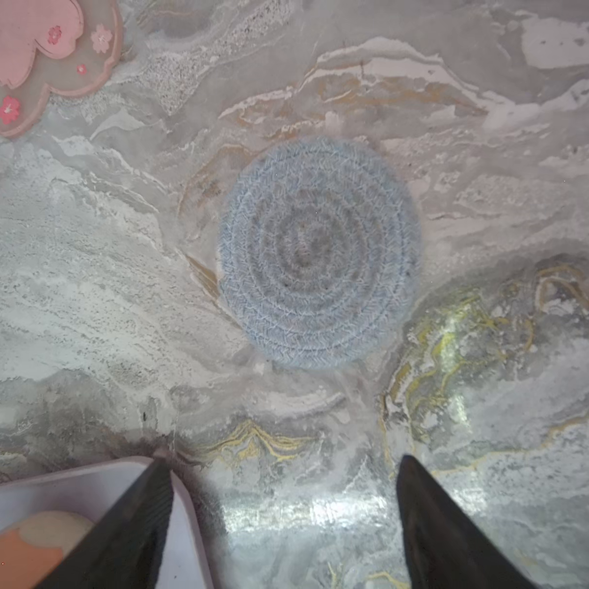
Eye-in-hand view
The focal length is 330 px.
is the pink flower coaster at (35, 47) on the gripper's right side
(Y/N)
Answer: N.
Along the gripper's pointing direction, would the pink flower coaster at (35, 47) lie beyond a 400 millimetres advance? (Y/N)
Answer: N.
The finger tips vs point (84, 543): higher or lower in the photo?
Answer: In the photo, the finger tips appear higher than point (84, 543).
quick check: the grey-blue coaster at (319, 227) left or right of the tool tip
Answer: right
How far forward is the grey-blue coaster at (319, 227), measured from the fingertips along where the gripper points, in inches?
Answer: Looks like 4.0 inches.
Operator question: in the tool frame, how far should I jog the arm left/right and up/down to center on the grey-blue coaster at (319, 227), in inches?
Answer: It's 0.8 inches to the right and 1.5 inches up in the gripper's frame.
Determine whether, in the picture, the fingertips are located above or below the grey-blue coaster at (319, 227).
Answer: In the picture, the fingertips are below the grey-blue coaster at (319, 227).
